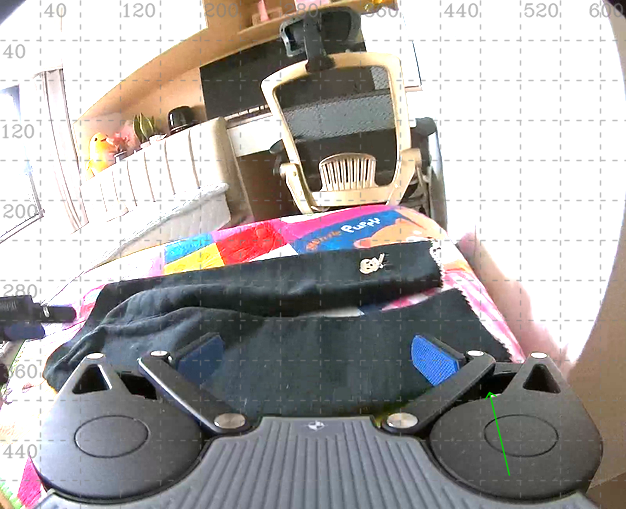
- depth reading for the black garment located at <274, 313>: 27 cm
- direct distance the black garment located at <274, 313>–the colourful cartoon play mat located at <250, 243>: 19 cm
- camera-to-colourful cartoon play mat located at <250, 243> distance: 43 cm
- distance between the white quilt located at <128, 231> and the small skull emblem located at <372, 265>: 94 cm
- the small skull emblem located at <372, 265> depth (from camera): 31 cm
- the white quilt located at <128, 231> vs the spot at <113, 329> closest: the spot at <113, 329>
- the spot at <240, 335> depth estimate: 24 cm
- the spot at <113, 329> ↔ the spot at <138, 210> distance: 132 cm
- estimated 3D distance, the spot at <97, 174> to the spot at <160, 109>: 69 cm
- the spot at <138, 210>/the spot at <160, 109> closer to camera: the spot at <138, 210>
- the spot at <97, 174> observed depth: 167 cm
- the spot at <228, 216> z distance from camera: 133 cm
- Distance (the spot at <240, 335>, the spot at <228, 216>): 118 cm
